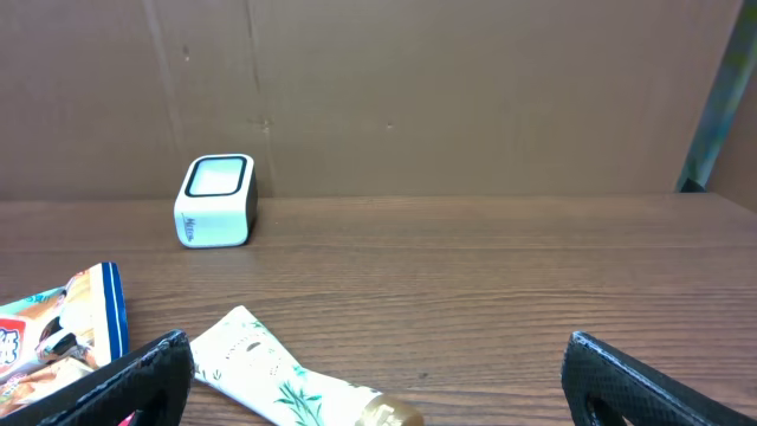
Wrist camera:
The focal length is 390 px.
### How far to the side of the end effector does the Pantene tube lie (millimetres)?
left by 99 mm

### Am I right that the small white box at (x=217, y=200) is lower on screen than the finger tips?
no

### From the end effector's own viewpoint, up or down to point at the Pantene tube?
down

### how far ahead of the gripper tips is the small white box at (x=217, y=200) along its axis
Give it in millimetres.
about 374 mm

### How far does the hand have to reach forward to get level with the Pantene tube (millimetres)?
about 143 mm

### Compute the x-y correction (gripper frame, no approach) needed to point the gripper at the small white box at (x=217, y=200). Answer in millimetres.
left by 203 mm; down by 117 mm

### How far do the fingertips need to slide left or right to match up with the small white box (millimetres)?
left by 203 mm

